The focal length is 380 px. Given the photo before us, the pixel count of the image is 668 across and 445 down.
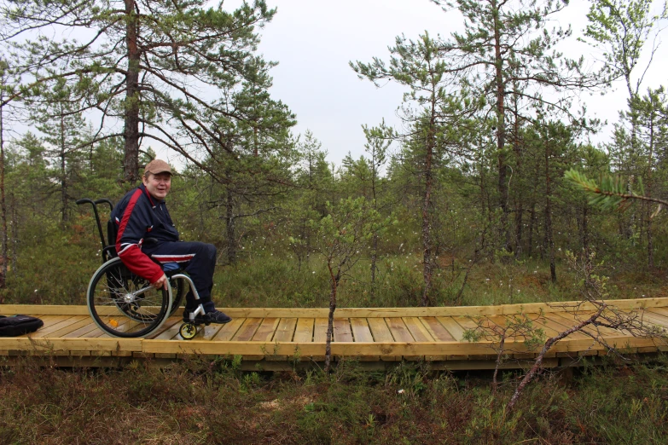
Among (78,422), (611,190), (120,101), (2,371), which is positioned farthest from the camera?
(120,101)

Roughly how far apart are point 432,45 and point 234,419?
5.21 m

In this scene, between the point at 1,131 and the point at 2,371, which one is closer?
the point at 2,371

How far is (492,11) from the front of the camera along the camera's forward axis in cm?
1093

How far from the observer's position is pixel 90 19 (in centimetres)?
600

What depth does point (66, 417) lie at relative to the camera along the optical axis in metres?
2.75

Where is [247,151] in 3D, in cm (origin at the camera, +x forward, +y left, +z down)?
(684, 155, -128)

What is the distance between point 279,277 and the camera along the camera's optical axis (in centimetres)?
743

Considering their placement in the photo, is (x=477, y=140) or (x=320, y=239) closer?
(x=320, y=239)

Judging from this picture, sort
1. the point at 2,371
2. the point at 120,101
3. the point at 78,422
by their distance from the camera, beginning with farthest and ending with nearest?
the point at 120,101 → the point at 2,371 → the point at 78,422

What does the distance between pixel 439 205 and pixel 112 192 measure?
5754 millimetres

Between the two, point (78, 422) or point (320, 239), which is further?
point (320, 239)

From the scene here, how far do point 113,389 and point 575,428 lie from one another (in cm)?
352

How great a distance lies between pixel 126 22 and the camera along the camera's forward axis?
612 centimetres

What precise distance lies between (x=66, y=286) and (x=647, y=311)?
30.2 ft

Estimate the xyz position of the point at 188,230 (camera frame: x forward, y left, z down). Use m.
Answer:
(11.04, 4.19, 0.23)

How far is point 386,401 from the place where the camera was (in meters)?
2.92

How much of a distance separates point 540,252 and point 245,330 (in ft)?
36.1

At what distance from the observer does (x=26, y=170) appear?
37.6 feet

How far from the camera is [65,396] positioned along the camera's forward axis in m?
2.95

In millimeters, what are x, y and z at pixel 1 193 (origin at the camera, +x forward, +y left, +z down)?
(6723, 5860, -518)

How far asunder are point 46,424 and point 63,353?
3.00ft

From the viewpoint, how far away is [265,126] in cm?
651
